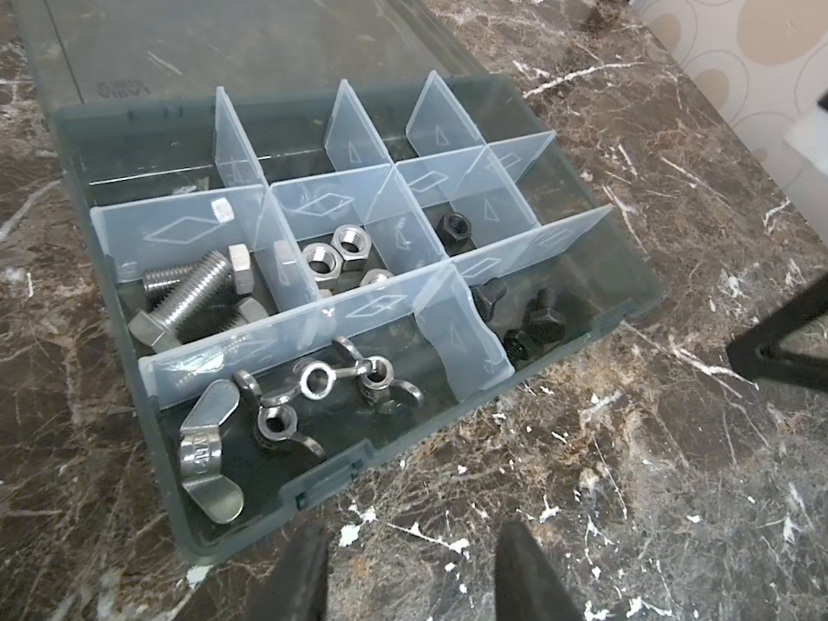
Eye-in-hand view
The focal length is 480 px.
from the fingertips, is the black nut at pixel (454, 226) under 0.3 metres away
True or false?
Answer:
true
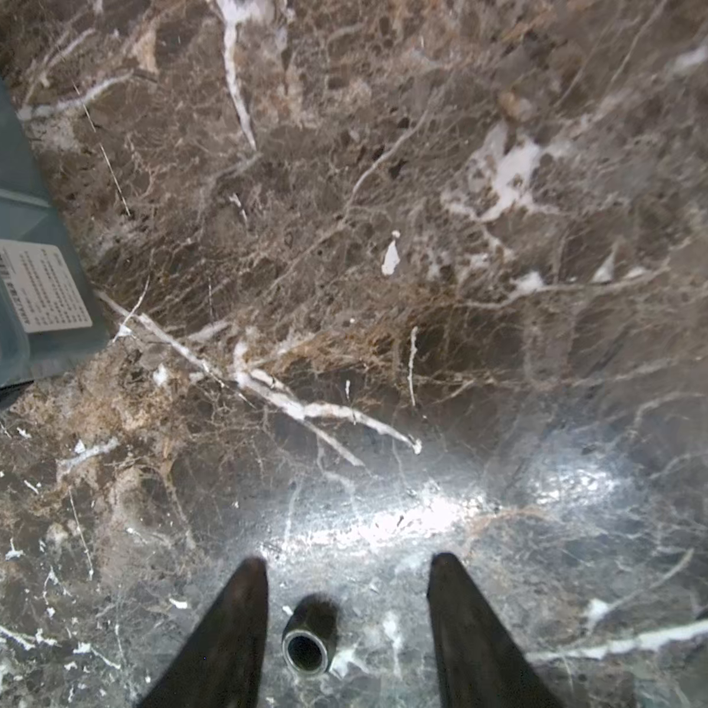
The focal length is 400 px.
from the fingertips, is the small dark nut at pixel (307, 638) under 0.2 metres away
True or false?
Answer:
true
